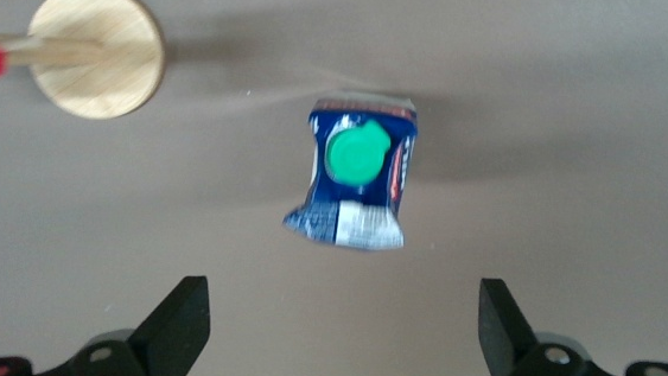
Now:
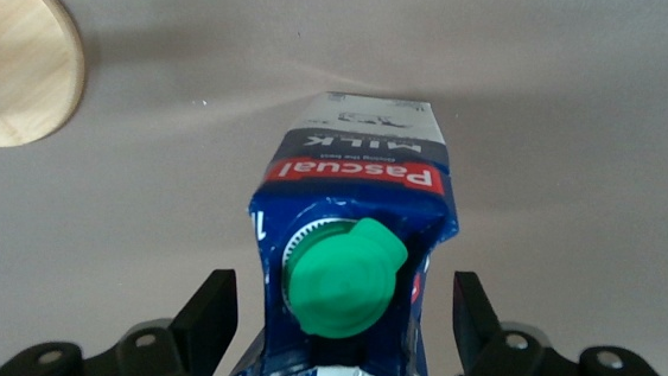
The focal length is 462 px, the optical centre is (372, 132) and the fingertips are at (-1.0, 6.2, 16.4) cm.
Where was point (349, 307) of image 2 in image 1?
[360, 167]
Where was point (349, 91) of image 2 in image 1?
[353, 88]
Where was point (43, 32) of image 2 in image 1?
[139, 36]
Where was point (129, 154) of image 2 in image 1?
[189, 128]
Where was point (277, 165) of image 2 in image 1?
[320, 104]
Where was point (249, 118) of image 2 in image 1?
[280, 105]
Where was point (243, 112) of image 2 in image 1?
[276, 100]
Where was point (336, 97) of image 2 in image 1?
[344, 91]
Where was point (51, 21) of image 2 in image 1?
[146, 29]
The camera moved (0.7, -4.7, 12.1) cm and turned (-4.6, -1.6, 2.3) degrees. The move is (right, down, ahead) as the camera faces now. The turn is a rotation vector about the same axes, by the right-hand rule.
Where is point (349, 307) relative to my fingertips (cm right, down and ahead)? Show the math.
Match in image 1: (360, 167)
Lens distortion: small
Corrected for the turn = (360, 167) rotated by (4.6, 1.6, -2.3) degrees = (374, 130)
Disparity in y = 130 - 307 = -177 px
Pixels from centre = 130 - 132 = -2 px
Depth = (focal length * move down - pixels from centre * move ahead) / disparity = (462 * (-4.7) - (-2) * 12.1) / (-177) = (-2171.4 - (-24.2)) / (-177) = -2147.2 / (-177) = 12.1 cm
Right of the camera = (x - centre x) * depth / focal length = (349 - 372) * 12.1 / 462 = -0.6 cm
Down from the camera = (y - centre y) * depth / focal length = (307 - 132) * 12.1 / 462 = 4.6 cm
Offset = (right, down, depth) - fingertips = (-0.6, 4.6, 12.1) - (-1.0, 6.2, 16.4) = (0.4, -1.6, -4.3) cm
Would closing now pinch that exact spot? no
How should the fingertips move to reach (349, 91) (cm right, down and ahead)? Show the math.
Match in image 1: (353, 88)
Lens distortion: small
Corrected for the turn = (353, 88) rotated by (4.6, 1.6, -2.3) degrees = (363, 51)
Disparity in y = 51 - 91 = -40 px
Pixels from centre = 51 - 132 = -81 px
Depth = (focal length * move down - pixels from centre * move ahead) / disparity = (462 * (-4.7) - (-81) * 12.1) / (-40) = (-2171.4 - (-980.1)) / (-40) = -1191.3 / (-40) = 29.8 cm
Right of the camera = (x - centre x) * depth / focal length = (349 - 372) * 29.8 / 462 = -1.5 cm
Down from the camera = (y - centre y) * depth / focal length = (91 - 132) * 29.8 / 462 = -2.6 cm
Offset = (right, down, depth) - fingertips = (-1.5, -2.6, 29.8) - (-1.0, 6.2, 16.4) = (-0.5, -8.8, 13.4) cm
Would closing now pinch that exact spot? no
